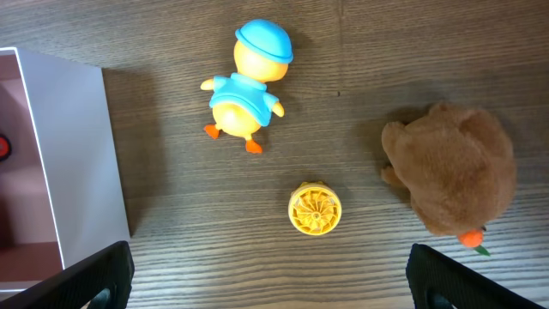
Prompt: Trimming the image from the bottom edge upward, which of the blue hat or the brown plush toy @ column 449, row 150 stays visible longer?
Response: the blue hat

Prompt: If a tool must reach the blue hat from the side facing the brown plush toy @ column 449, row 150, is that right or left, from the camera's view?
Response: right

Prompt: From the camera's view, does putting your hand on the right side of the duck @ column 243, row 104 and pushing move the duck toward the brown plush toy @ column 449, row 150?
Response: no

Prompt: Swiping the round yellow ribbed toy @ column 315, row 204 toward the gripper: left or right, from the camera's view?
Response: left

